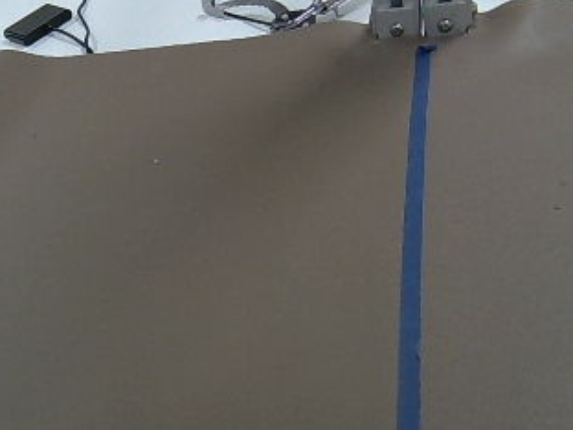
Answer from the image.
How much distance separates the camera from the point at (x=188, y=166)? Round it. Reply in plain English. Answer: From the lens, the point at (x=188, y=166) is about 0.56 m away.
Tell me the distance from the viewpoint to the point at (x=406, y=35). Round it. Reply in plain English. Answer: The picture puts the point at (x=406, y=35) at a depth of 0.62 m.
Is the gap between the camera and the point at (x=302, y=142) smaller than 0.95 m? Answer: Yes
